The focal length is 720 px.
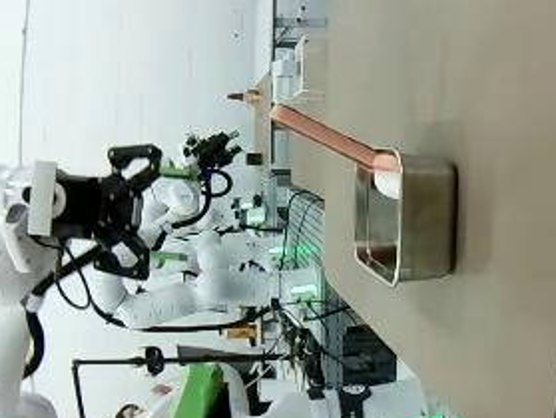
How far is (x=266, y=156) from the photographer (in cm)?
400.1

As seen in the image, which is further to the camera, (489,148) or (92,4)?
(92,4)

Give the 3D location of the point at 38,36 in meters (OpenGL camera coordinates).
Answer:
(-1.483, 1.028, -4.200)

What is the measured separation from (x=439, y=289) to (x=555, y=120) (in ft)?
0.90

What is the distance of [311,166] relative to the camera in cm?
244.7

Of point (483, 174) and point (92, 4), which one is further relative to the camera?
point (92, 4)

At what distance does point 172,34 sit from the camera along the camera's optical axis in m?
4.32

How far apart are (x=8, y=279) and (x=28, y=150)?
3.57m

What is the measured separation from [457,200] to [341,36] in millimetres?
598

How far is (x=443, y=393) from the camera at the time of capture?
667 millimetres

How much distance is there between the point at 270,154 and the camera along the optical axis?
3.93m

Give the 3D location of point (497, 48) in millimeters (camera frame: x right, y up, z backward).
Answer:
(171, 128, -545)

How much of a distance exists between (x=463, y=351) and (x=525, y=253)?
153 millimetres

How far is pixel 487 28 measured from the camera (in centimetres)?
56.9

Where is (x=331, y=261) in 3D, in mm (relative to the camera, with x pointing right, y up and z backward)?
(90, -90, -1235)

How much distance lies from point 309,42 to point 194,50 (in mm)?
2102

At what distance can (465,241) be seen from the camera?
2.017 ft

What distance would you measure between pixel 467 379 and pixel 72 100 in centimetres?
396.9

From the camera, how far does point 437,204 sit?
62.2 centimetres

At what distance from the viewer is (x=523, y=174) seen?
0.50 m
